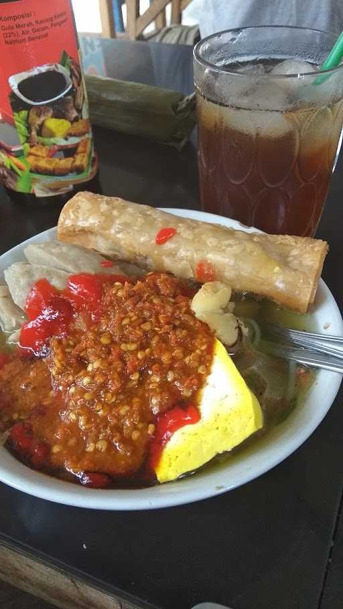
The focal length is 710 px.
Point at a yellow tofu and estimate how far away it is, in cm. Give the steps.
Location: (214, 420)
Endpoints: (163, 482), (241, 376)
Size in the image = sqrt((241 - 163)^2 + (482 - 376)^2) = 132 px
Real size ≈ 5.7 cm
Depth = focal length * real size / size in the image = 710 * 5.7 / 132 = 30.7 cm
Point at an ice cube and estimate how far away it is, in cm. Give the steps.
Location: (292, 67)
Endpoints: (270, 69), (313, 66)
Size in the image = sqrt((313 - 270)^2 + (69 - 66)^2) = 43 px
Real size ≈ 2.3 cm
Depth = focal length * real size / size in the image = 710 * 2.3 / 43 = 38.0 cm
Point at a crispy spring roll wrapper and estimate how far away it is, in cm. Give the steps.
Location: (198, 248)
Endpoints: (59, 216), (319, 276)
Size in the image = sqrt((319 - 59)^2 + (276 - 216)^2) = 267 px
Real size ≈ 13.9 cm
Depth = focal length * real size / size in the image = 710 * 13.9 / 267 = 37.0 cm
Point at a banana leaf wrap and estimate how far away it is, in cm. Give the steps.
Location: (141, 110)
Endpoints: (88, 95), (193, 124)
Size in the image = sqrt((193 - 88)^2 + (124 - 95)^2) = 109 px
Real size ≈ 8.4 cm
Depth = focal length * real size / size in the image = 710 * 8.4 / 109 = 54.7 cm
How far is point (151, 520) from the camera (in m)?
0.31
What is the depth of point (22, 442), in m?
0.32
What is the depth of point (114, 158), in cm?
54.9
